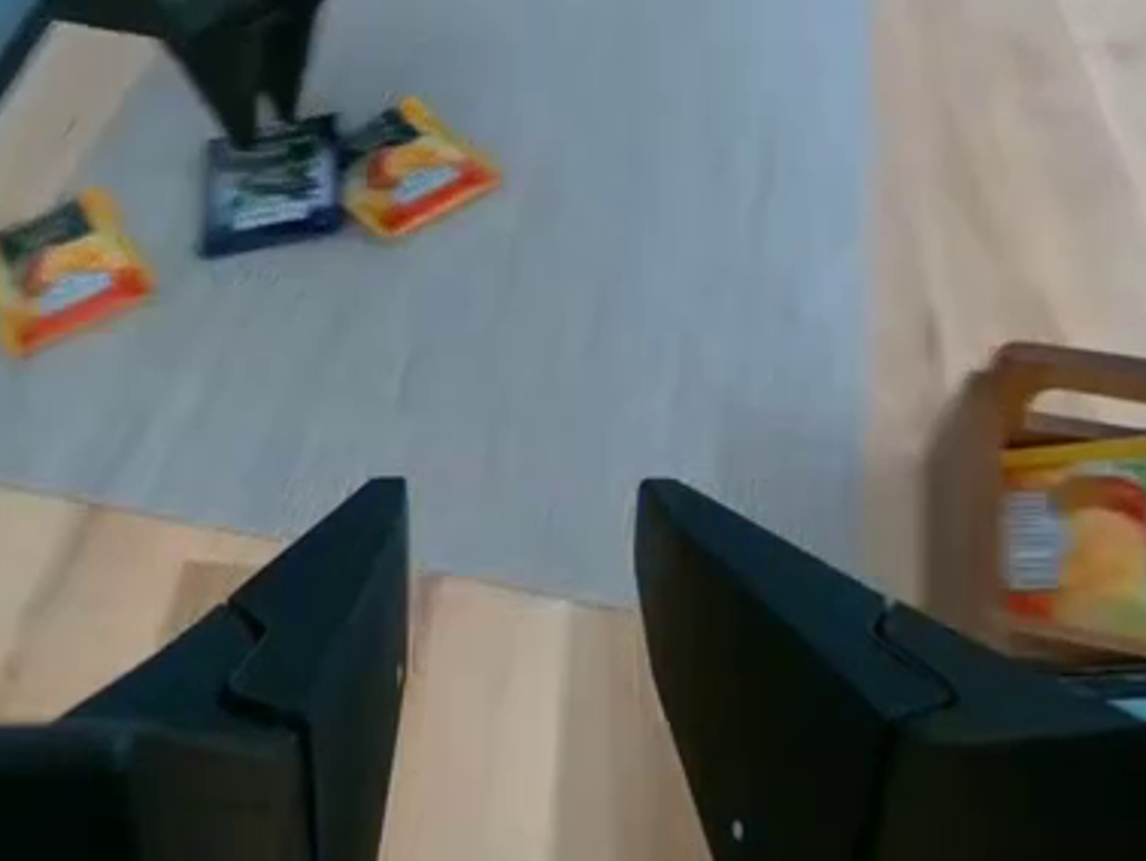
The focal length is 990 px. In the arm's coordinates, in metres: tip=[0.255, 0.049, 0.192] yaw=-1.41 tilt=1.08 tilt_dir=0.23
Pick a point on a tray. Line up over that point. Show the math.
Tray: at (1141, 529)
Where the gripper would land: below the picture
Error right in the picture ≈ 0.160 m
Error up in the picture ≈ 0.082 m
Picture right, in the arm's axes = (cos(yaw), sin(yaw)) = (cos(-1.41), sin(-1.41)) = (0.160, -0.987)
Picture up, in the arm's axes = (-sin(yaw), cos(yaw)) = (0.987, 0.160)
Move = error right × picture right + error up × picture up = 0.160 × (0.160, -0.987) + 0.082 × (0.987, 0.160) = (0.107, -0.145) m
Target = tip + move = (0.255, 0.049) + (0.107, -0.145) = (0.362, -0.096) m
Distance to move = √(0.107² + (-0.145)²) = 0.180 m
Lined up already (within 0.02 m)? 0.180 ≥ 0.02, so no
